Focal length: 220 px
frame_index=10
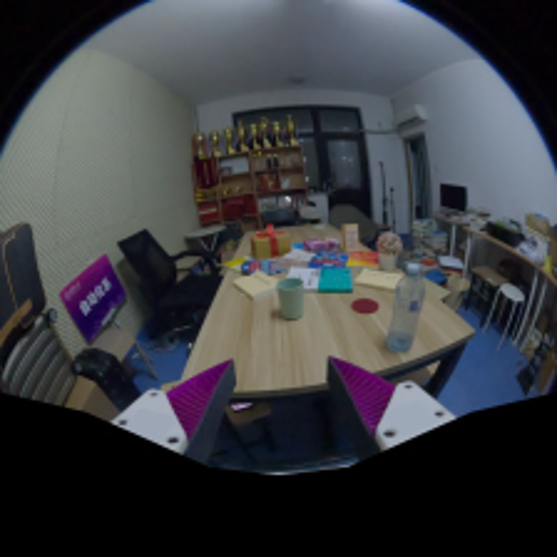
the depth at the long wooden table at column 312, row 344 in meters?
Relative to the camera, the long wooden table at column 312, row 344 sits at a depth of 0.53 m.
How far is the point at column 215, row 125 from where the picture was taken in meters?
Seen from the camera, the point at column 215, row 125 lies at a depth of 3.06 m.
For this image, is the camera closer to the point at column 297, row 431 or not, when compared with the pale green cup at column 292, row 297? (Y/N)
N
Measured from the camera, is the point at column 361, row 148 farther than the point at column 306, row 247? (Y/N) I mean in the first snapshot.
Y
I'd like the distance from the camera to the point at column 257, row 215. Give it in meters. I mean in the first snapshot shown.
The camera sees the point at column 257, row 215 at a depth of 3.50 m.
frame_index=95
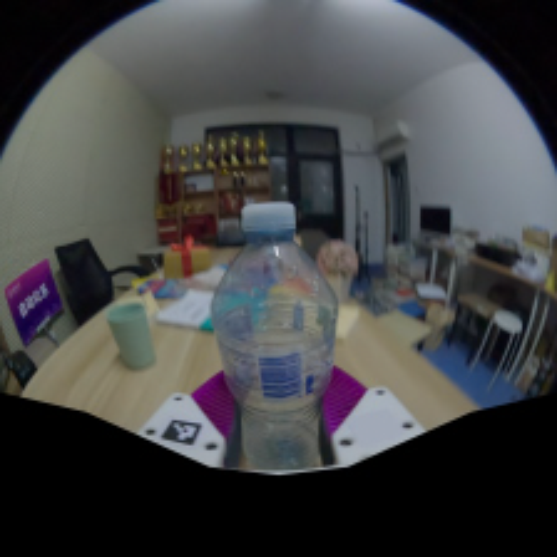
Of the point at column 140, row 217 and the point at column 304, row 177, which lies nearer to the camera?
Checking the point at column 140, row 217 against the point at column 304, row 177, the one with less depth is the point at column 140, row 217.
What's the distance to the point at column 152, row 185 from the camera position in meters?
Measured from the camera, the point at column 152, row 185 is 2.69 m away.
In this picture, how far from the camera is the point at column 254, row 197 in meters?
The camera sees the point at column 254, row 197 at a depth of 3.25 m.
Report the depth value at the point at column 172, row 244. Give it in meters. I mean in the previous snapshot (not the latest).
The depth at the point at column 172, row 244 is 2.53 m.
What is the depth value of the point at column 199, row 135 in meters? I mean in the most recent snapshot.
The point at column 199, row 135 is at a depth of 2.96 m.
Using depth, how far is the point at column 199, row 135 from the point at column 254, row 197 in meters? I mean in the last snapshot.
Measured in 3D, the distance from the point at column 199, row 135 to the point at column 254, row 197 is 1.57 m.
